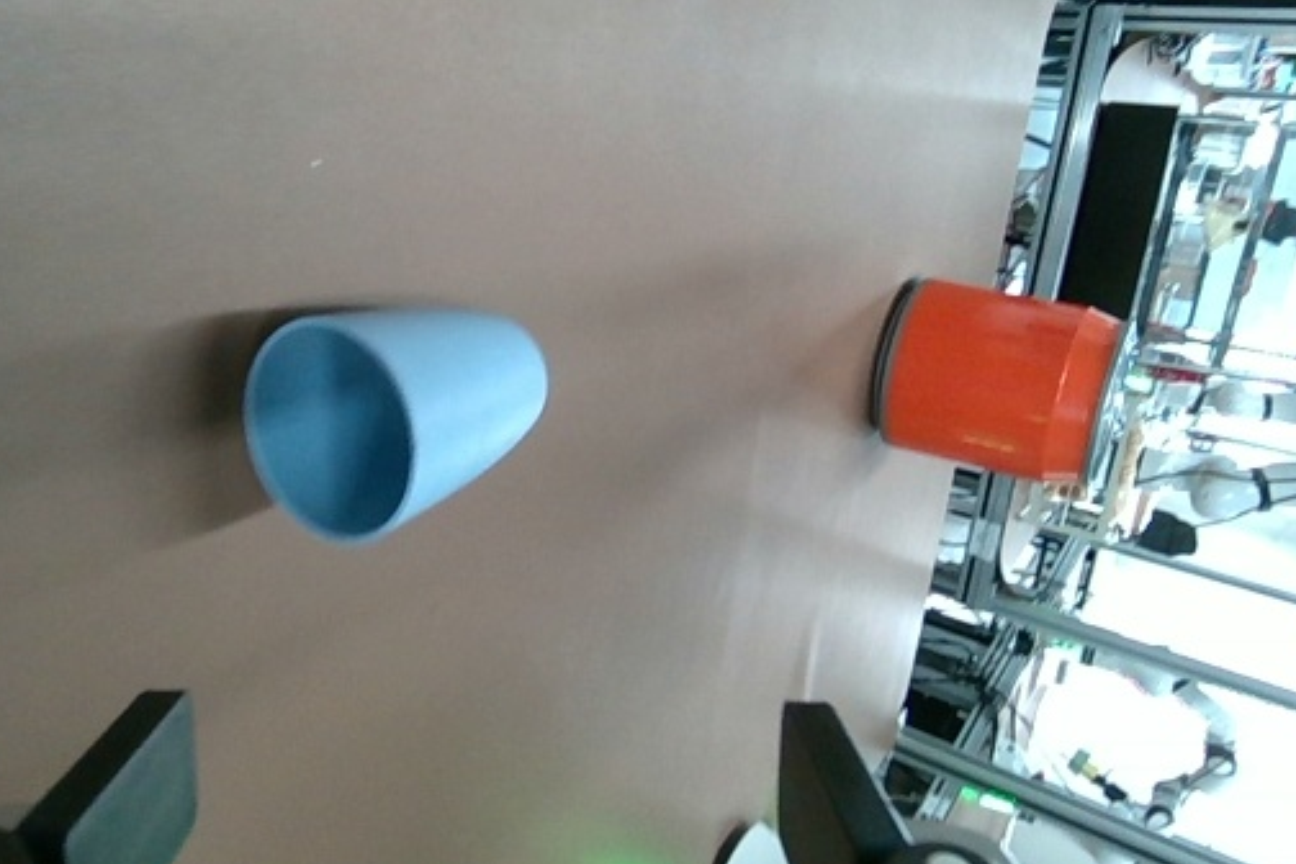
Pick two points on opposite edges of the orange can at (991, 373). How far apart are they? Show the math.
Actual size: about 16.3 cm
Edge pixels: (970, 465), (1010, 297)
Apparent size = sqrt((1010 - 970)^2 + (465 - 297)^2) = 173 px
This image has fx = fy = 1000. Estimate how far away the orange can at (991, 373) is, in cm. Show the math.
Distance = focal length * actual size / apparent size = 1000 * 16.3 / 173 = 94.2 cm
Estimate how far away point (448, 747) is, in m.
0.498
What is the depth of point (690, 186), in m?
0.585
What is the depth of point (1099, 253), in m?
1.856
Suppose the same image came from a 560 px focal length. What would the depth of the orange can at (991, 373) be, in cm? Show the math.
Distance = focal length * actual size / apparent size = 560 * 16.3 / 173 = 52.8 cm
